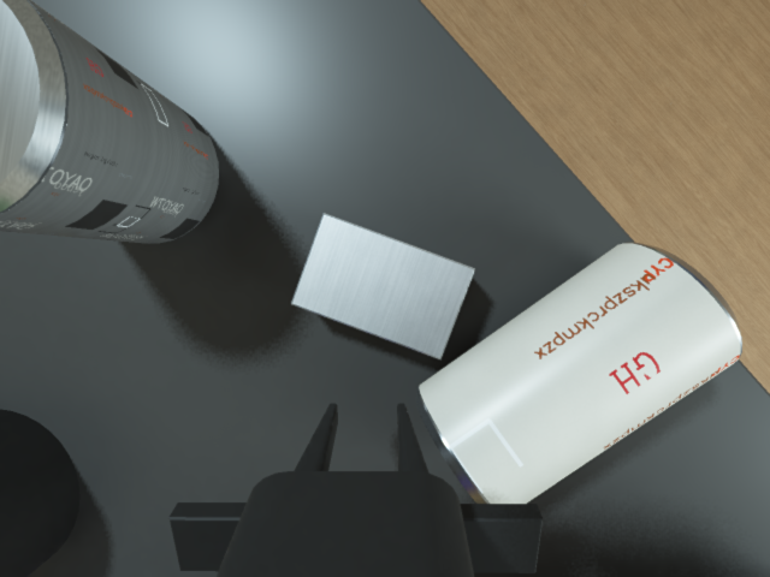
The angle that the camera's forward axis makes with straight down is 4 deg.
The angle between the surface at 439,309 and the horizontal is 0 deg.
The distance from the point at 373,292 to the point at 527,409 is 8.1 cm.
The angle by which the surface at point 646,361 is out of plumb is 88 deg.
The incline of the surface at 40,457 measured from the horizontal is 90 deg.
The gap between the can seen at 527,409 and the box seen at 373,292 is 0.5 cm.
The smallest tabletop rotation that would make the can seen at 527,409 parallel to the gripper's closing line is 36 deg.
